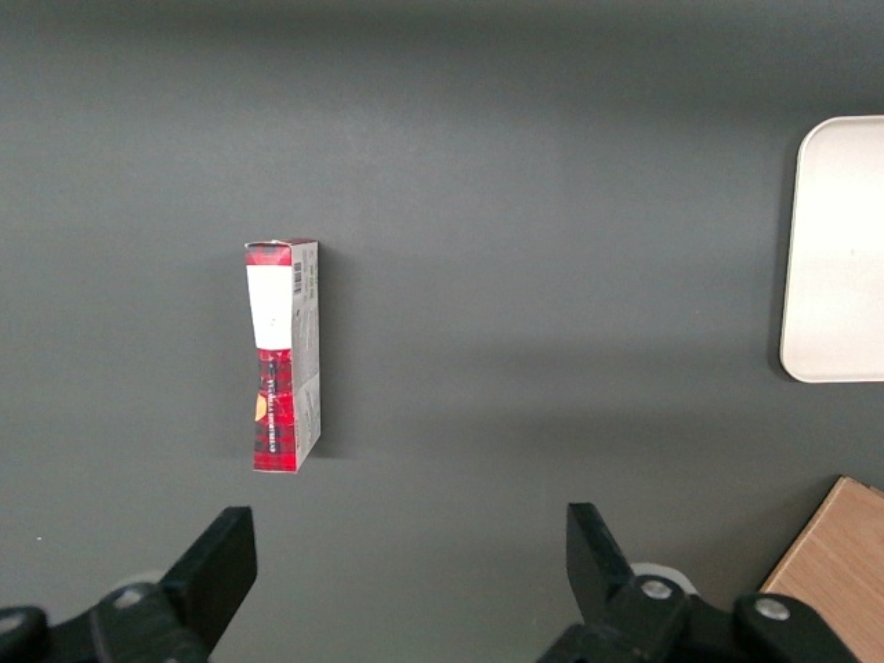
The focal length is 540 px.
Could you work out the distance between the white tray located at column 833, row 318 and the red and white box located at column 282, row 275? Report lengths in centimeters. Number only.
54.4
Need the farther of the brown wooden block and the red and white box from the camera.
brown wooden block
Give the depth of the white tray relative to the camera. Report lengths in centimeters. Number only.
54.6
